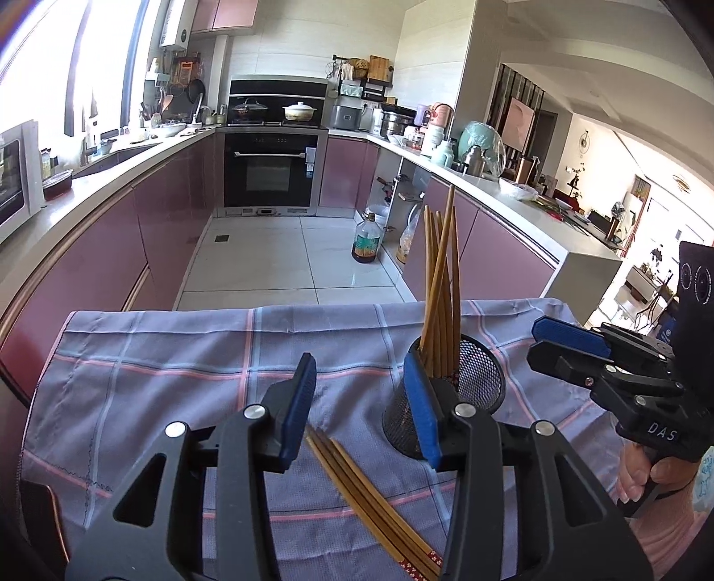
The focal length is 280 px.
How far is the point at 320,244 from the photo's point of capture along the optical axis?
6.613 ft

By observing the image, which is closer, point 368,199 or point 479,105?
point 479,105

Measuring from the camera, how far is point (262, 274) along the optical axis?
160.6cm

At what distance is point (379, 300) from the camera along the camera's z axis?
5.290ft

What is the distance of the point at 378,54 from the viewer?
1.980 metres

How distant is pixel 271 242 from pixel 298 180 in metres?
0.621

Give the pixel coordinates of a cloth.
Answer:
(178, 370)

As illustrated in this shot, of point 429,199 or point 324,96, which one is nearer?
point 429,199

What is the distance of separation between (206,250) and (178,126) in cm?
89.3

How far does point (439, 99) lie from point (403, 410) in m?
2.033

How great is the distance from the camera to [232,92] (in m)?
1.801

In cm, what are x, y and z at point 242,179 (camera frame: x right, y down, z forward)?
(-96.8, -90.1, 200.1)

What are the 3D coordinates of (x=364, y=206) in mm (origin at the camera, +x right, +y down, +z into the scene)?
(48, -711, 2298)

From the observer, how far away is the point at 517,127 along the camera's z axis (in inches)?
108.67

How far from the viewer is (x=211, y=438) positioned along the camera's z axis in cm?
6.7

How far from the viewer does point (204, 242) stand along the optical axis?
1.773 metres

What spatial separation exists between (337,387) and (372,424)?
55 millimetres

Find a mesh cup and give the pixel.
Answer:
(473, 393)

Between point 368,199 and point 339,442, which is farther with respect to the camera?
point 368,199
